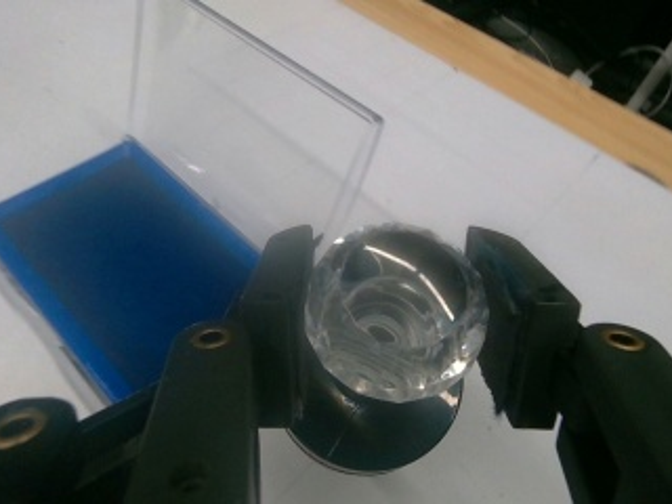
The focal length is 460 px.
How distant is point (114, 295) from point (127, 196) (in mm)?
56

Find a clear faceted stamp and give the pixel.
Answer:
[395, 309]

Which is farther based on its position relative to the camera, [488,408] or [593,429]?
[488,408]

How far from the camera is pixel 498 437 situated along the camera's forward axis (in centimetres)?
18.5

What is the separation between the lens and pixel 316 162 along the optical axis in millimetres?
271

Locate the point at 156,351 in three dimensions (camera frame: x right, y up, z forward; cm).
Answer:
(-7.0, -3.9, 18.2)

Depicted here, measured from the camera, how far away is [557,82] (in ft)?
1.229

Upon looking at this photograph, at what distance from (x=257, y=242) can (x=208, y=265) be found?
0.111 ft

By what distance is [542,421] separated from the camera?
0.080 meters

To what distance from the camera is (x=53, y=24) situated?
1.101ft

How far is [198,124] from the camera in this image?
284 millimetres

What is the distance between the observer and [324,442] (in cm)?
9.8

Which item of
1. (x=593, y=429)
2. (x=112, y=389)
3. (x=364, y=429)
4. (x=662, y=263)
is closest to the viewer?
(x=593, y=429)

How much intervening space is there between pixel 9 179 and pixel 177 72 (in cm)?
12.5

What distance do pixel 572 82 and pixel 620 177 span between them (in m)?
0.136

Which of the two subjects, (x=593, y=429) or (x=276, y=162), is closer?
(x=593, y=429)

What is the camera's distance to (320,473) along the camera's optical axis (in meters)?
0.173

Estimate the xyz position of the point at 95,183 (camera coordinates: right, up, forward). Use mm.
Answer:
(-119, 34, 230)
